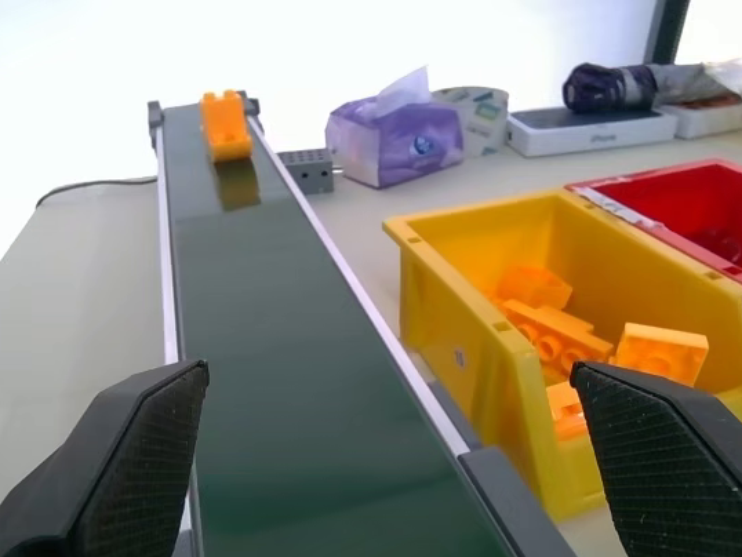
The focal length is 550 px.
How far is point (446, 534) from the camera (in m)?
0.145
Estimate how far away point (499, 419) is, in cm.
22.4
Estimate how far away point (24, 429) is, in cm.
30.0
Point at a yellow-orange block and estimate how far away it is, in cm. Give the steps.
Position in the image: (673, 355)
Endpoints: (621, 339), (702, 362)
Apparent size = sqrt((702 - 621)^2 + (362 - 339)^2) = 84 px
Actual size ≈ 3.4 cm
Distance = focal length * actual size / apparent size = 550 * 3.4 / 84 = 22.3 cm
